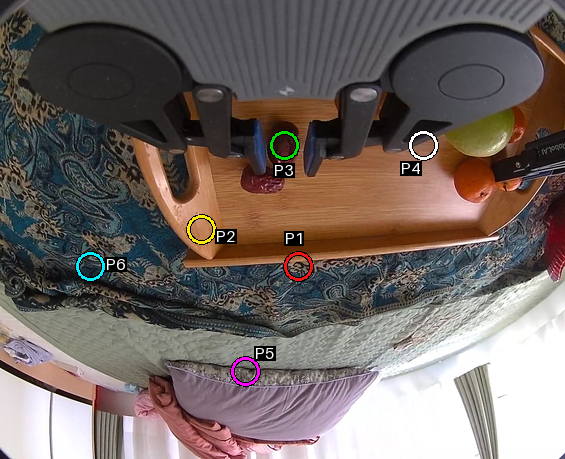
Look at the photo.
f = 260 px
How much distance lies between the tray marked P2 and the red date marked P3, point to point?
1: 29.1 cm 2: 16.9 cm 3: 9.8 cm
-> 3
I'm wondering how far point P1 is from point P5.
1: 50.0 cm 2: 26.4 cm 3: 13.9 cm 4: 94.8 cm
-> 1
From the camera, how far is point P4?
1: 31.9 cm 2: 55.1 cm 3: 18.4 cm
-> 3
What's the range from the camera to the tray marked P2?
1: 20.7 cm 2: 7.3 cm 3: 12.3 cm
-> 1
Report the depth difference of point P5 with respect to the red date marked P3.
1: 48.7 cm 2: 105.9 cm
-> 1
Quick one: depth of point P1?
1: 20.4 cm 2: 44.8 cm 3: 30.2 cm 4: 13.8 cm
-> 3
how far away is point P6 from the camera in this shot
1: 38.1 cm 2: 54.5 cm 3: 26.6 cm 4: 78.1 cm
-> 3
